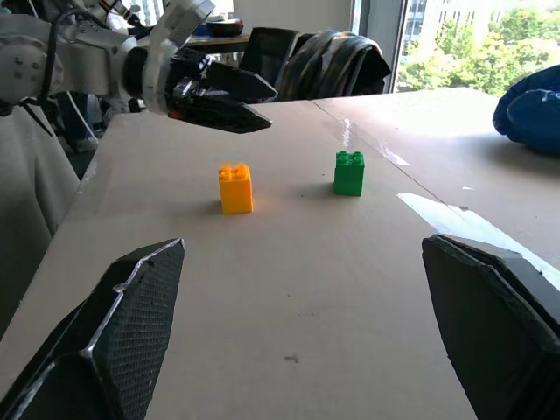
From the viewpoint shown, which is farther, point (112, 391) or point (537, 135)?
point (537, 135)

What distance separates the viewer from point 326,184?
1.340 ft

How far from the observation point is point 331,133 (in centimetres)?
55.7

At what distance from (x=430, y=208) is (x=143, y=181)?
0.333 meters

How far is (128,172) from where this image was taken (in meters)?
0.453

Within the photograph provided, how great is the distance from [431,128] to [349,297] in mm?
412

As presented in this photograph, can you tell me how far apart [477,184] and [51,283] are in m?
0.440

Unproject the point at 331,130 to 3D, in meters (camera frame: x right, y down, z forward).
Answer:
(0.092, -0.129, 0.565)

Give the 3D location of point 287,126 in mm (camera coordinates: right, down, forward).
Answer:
(22, -142, 591)

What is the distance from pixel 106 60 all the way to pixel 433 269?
0.340m

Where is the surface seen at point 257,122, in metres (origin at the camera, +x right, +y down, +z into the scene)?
(-0.016, -0.081, 0.321)

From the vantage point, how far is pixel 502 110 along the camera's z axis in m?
0.492

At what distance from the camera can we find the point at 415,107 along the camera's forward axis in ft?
2.177

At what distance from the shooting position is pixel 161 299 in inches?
3.30

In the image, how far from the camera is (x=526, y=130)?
46.3 centimetres

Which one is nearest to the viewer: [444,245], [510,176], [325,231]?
[444,245]

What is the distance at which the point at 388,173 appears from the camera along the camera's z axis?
427 mm

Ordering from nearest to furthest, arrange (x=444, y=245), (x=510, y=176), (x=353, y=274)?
(x=444, y=245)
(x=353, y=274)
(x=510, y=176)

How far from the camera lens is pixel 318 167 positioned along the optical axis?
1.474 ft

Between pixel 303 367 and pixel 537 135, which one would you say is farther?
pixel 537 135

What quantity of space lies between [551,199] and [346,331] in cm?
28.7

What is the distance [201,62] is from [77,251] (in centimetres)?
20.8

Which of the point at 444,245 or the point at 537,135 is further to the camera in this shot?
the point at 537,135
